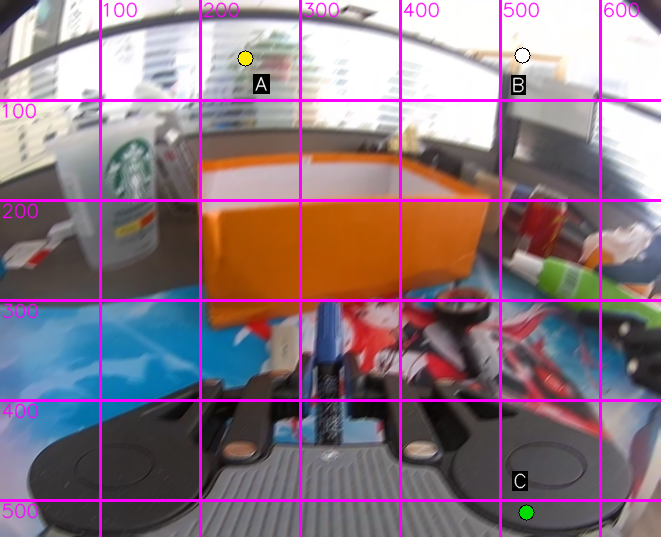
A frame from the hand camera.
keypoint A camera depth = 38 cm
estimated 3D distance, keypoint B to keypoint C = 509 cm
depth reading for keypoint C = 4 cm
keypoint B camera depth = 282 cm
